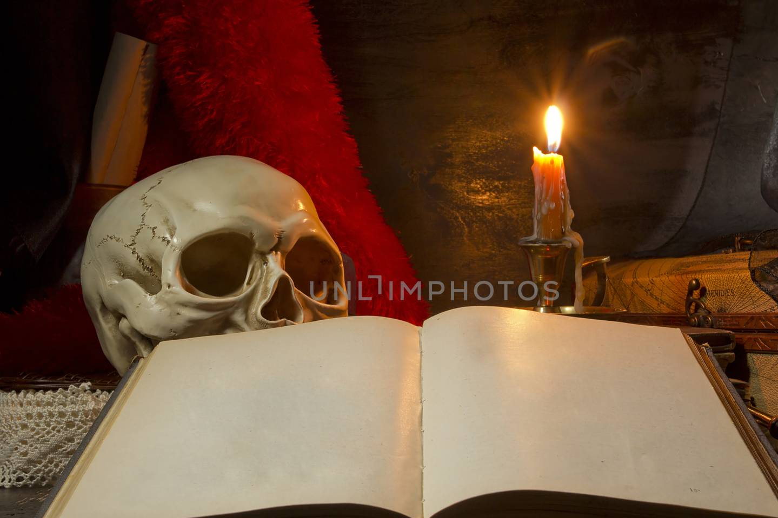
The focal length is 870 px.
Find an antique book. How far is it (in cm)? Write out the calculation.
Position in the image: (418, 440)
Opposite edges: (79, 452), (757, 434)
Size in pixels = sqrt((757 - 79)**2 + (452 - 434)**2) = 678 px
Real size ~ 30.0 cm
Depth = focal length * real size / size in pixels = 870 * 30.0 / 678 = 38.5 cm
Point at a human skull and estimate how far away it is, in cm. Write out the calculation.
Position in the image: (208, 257)
Opposite edges: (81, 278), (328, 237)
Size in pixels = sqrt((328 - 81)**2 + (278 - 237)**2) = 250 px
Real size ~ 16.0 cm
Depth = focal length * real size / size in pixels = 870 * 16.0 / 250 = 55.7 cm
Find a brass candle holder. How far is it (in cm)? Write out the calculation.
Position in the image: (546, 269)
Opposite edges: (543, 240), (550, 312)
Size in pixels = sqrt((550 - 543)**2 + (312 - 240)**2) = 72 px
Real size ~ 5.5 cm
Depth = focal length * real size / size in pixels = 870 * 5.5 / 72 = 66.5 cm
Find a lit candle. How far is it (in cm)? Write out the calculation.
Position in the image: (556, 200)
Opposite edges: (547, 108), (575, 310)
Size in pixels = sqrt((575 - 547)**2 + (310 - 108)**2) = 204 px
Real size ~ 15.6 cm
Depth = focal length * real size / size in pixels = 870 * 15.6 / 204 = 66.5 cm
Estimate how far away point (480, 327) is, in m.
0.444
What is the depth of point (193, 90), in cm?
75.3
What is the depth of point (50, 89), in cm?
73.0
